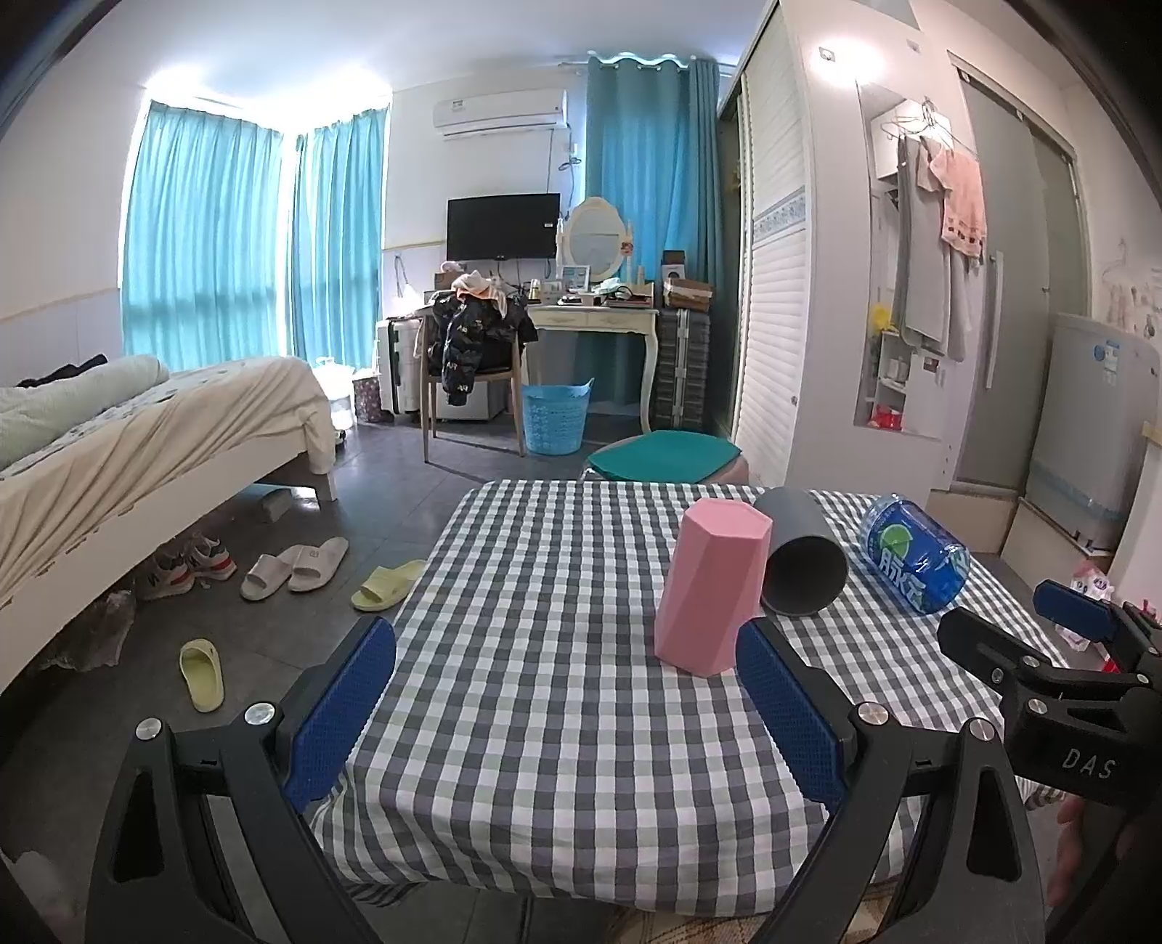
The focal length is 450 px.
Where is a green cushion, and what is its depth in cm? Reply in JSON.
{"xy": [667, 454], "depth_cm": 76.2}
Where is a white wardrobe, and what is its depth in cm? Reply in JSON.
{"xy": [772, 359], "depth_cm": 145.6}
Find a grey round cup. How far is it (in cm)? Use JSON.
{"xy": [805, 578], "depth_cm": 32.2}
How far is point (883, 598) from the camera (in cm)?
31.0
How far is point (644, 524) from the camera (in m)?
0.429
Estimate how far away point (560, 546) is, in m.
0.393
